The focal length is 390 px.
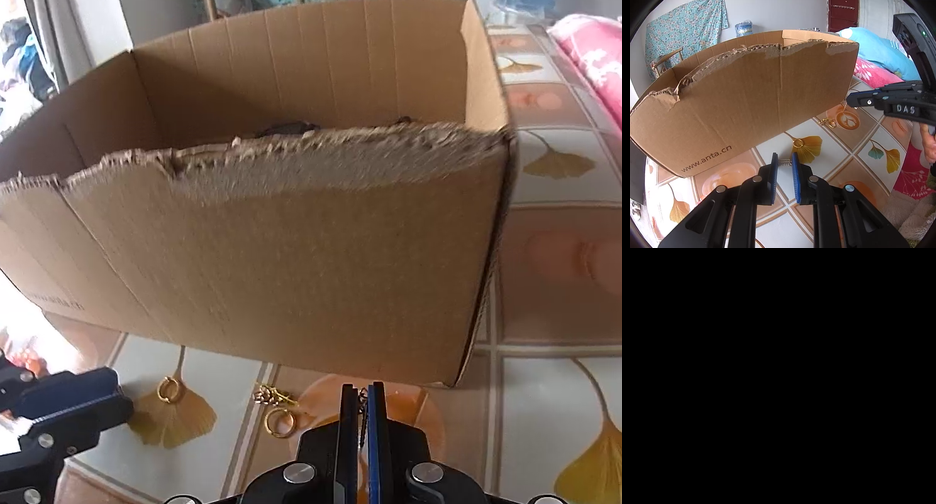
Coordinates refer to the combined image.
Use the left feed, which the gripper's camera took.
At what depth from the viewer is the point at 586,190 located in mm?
194

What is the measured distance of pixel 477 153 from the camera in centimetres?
6.7

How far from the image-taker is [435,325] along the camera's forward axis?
0.111m

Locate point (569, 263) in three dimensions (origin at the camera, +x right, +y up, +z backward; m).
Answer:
(0.130, -0.002, -0.164)

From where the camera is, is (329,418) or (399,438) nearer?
(399,438)

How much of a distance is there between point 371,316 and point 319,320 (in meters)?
0.020

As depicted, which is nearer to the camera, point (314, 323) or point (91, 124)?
point (314, 323)

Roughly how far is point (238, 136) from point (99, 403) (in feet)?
0.848

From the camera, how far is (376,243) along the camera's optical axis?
3.64 inches

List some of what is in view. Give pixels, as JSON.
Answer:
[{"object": "thin gold chain", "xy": [362, 424]}]

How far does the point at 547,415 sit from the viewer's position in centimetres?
11.9

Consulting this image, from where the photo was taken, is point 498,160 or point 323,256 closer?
point 498,160

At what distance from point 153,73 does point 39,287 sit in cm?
22.0

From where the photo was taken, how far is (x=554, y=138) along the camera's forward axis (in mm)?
239

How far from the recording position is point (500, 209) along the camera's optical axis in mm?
75

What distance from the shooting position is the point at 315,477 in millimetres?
74

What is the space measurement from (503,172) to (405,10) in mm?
217

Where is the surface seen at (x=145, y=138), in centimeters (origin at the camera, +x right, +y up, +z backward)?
(-16.3, 11.4, -34.4)
